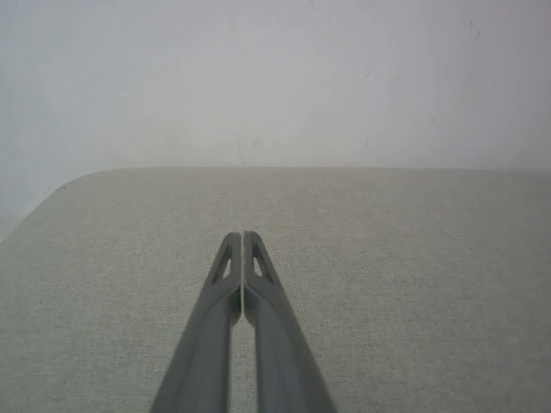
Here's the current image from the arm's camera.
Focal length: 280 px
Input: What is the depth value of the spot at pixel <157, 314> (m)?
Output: ~0.214 m
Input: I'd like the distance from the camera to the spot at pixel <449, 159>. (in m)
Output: ~0.651 m
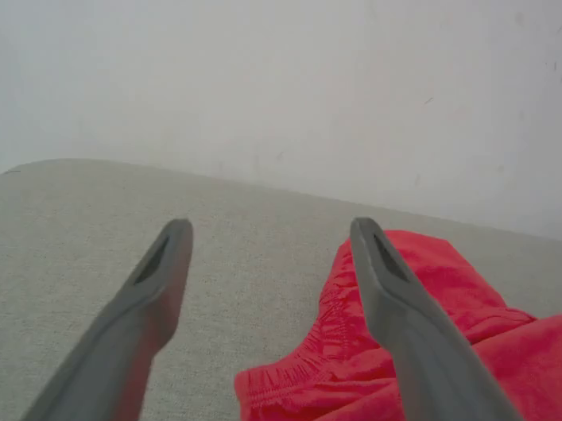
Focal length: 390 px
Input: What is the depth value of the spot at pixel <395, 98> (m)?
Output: ~0.572 m
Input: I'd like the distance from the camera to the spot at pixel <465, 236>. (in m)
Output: ~0.458 m
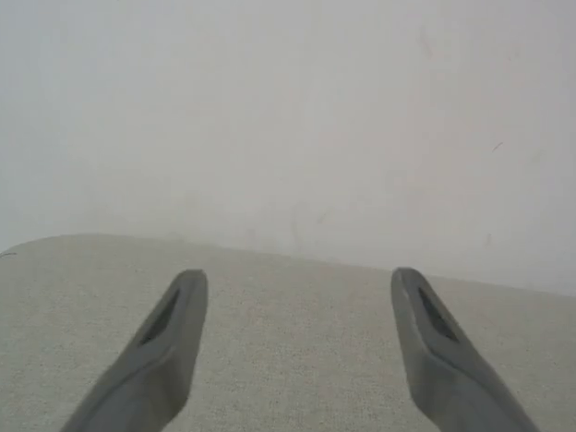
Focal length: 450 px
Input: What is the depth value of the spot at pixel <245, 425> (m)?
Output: ~0.262 m
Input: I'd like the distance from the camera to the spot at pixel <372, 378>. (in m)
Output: ~0.303 m
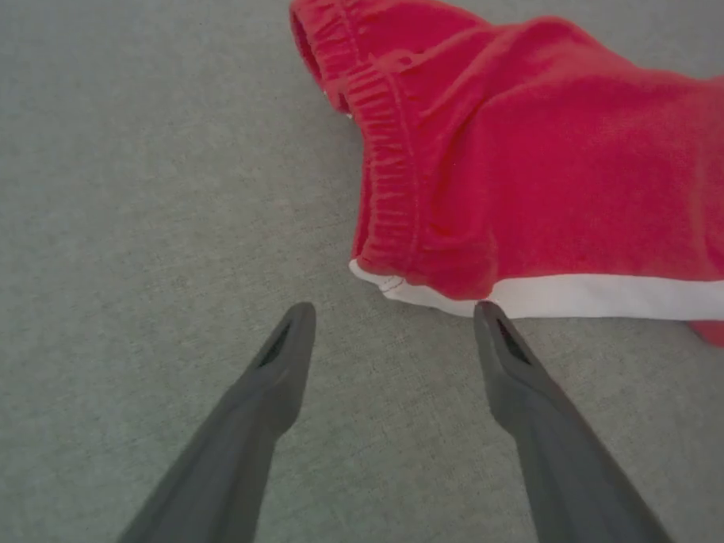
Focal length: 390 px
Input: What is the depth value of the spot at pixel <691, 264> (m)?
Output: ~0.139 m
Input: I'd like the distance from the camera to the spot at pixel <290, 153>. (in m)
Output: ~0.191 m
